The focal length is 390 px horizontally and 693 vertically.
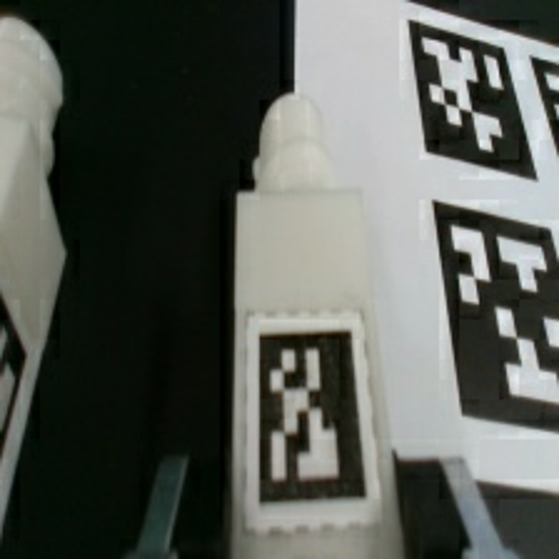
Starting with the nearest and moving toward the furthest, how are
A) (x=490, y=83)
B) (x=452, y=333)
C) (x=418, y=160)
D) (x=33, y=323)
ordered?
1. (x=33, y=323)
2. (x=452, y=333)
3. (x=418, y=160)
4. (x=490, y=83)

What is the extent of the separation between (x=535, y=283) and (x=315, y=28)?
4.03 inches

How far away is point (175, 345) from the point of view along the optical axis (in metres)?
0.112

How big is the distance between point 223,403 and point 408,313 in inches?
2.44

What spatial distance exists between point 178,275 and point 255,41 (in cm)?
7.2

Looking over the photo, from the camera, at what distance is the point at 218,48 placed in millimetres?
157

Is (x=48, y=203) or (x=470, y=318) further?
(x=470, y=318)

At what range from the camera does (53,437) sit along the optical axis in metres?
0.098

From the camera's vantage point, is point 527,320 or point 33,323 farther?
point 527,320

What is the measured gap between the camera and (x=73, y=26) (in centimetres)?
14.8

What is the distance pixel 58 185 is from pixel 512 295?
0.499 feet

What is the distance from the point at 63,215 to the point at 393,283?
105 mm

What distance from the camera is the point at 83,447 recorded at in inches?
3.89

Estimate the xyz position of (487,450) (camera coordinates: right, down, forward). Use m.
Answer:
(0.060, 0.029, 0.117)

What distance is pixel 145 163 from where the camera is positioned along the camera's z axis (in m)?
0.132

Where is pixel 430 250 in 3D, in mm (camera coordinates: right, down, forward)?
(52, -5, 139)

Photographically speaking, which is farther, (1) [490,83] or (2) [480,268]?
(1) [490,83]

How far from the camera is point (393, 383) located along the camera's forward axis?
11.9 cm

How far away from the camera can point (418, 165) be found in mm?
152

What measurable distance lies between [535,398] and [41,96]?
6.14 inches

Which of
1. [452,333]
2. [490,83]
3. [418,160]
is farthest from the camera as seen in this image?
[490,83]

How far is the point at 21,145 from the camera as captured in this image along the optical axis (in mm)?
90

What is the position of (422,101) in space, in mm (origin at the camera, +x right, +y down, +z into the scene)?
(59, -41, 166)
